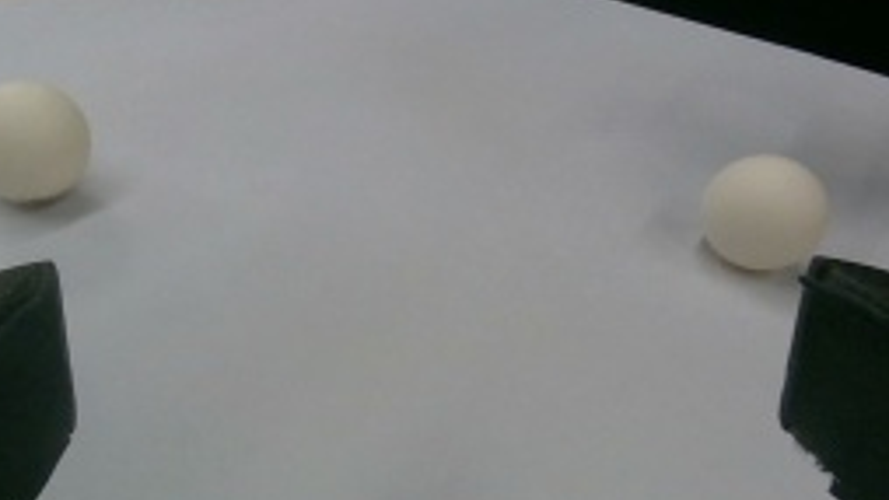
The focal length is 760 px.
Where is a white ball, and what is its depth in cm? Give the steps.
Pixel: (764, 204)
Edge pixels: (766, 155), (766, 267)
Apparent size = 267 - 155 = 112 px
Physical size ~ 3.8 cm
Distance from the camera = focal length * physical size / apparent size = 760 * 3.8 / 112 = 25.8 cm
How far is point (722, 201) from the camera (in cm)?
25.8
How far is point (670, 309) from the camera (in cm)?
24.9
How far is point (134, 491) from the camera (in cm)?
17.1
